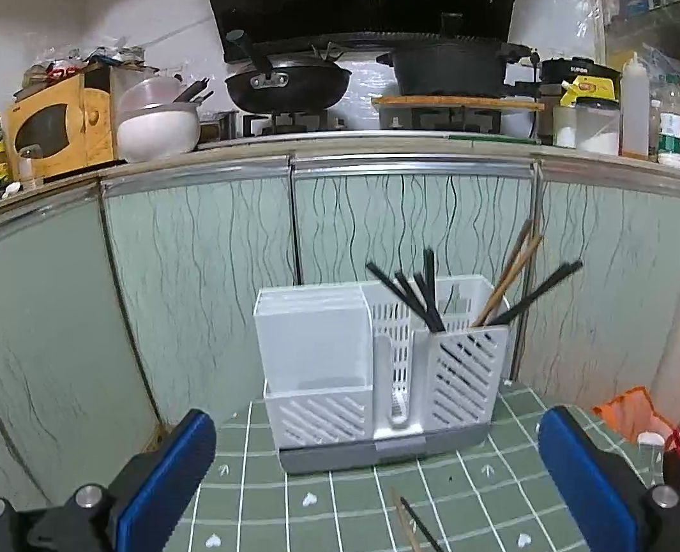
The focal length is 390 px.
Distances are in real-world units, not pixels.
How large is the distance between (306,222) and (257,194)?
10.6 cm

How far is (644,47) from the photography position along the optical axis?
0.743 metres

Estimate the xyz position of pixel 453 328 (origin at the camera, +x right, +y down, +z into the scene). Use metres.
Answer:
(0.127, 0.058, 0.425)

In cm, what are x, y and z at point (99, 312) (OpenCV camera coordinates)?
(-54.3, 7.1, 76.3)

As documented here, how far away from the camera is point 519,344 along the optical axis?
745 mm

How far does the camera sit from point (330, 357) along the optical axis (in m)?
0.360

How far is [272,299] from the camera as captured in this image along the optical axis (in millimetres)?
374

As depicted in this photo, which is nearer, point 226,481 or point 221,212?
point 226,481

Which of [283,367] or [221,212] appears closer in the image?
[283,367]

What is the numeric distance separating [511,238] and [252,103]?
667mm

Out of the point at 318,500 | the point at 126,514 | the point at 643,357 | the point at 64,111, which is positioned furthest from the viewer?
the point at 64,111

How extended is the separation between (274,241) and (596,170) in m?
0.632

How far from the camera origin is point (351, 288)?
0.393m

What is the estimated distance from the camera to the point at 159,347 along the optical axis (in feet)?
2.857

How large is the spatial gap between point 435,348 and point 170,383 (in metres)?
0.795

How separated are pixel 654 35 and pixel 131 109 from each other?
4.425 ft

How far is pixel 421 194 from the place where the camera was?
68.3 cm

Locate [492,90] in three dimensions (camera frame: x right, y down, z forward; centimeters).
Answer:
(35.2, -45.0, 81.3)

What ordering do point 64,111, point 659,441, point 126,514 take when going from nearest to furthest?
1. point 126,514
2. point 659,441
3. point 64,111

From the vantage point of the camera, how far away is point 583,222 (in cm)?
64.0

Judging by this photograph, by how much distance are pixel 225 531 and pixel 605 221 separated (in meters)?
0.792

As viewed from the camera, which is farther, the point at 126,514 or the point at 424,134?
the point at 424,134

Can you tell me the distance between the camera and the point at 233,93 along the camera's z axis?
87.7 centimetres
